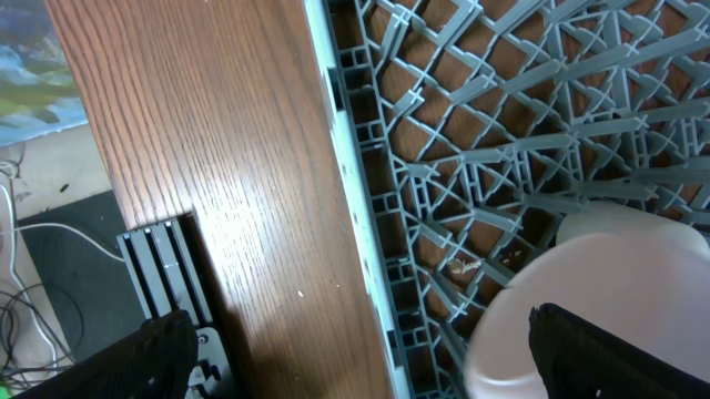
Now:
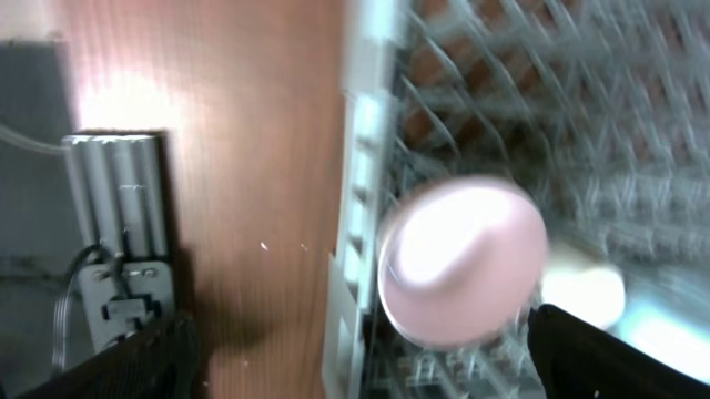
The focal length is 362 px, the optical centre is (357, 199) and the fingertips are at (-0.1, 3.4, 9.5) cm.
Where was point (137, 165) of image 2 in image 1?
[173, 245]
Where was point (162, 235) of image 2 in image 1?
[206, 302]
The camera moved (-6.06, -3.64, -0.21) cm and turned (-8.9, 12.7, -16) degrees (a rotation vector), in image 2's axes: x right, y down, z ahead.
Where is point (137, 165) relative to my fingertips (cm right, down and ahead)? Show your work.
In image 1: (173, 245)
Lens distortion: small
With the camera's turn undone = (173, 245) rotated by (8.9, -12.7, 16) degrees = (59, 118)
Disparity in x = 59 - 137 = -78 px
Pixels from centre = 59 - 357 = -298 px
Depth = (focal length * move right - pixels from centre * move ahead) / disparity = (362 * (-6.06) - (-298) * (-0.21)) / (-78) = (-2193.72 - 62.58) / (-78) = -2256.3 / (-78) = 28.9 cm
Right of the camera: about -17.8 cm
Down from the camera: about -2.7 cm
From the fingertips = (right, down, depth) - fingertips = (-17.8, -2.7, 28.9) - (-0.1, 3.4, 9.5) = (-17.7, -6.1, 19.4) cm
If I closed now, would that point be between the fingertips? no
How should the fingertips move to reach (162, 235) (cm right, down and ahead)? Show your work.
In image 1: (206, 302)
Lens distortion: small
With the camera's turn undone = (206, 302) rotated by (8.9, -12.7, 16) degrees = (88, 192)
Disparity in x = 88 - 162 = -74 px
Pixels from centre = 88 - 357 = -269 px
Depth = (focal length * move right - pixels from centre * move ahead) / disparity = (362 * (-6.06) - (-269) * (-0.21)) / (-74) = (-2193.72 - 56.49) / (-74) = -2250.21 / (-74) = 30.4 cm
Right of the camera = (x - centre x) * depth / focal length = (162 - 357) * 30.4 / 362 = -16.4 cm
Down from the camera = (y - centre y) * depth / focal length = (235 - 199) * 30.4 / 362 = 3.0 cm
From the fingertips = (right, down, depth) - fingertips = (-16.4, 3.0, 30.4) - (-0.1, 3.4, 9.5) = (-16.3, -0.4, 20.9) cm
If I closed now, would that point be between the fingertips? no
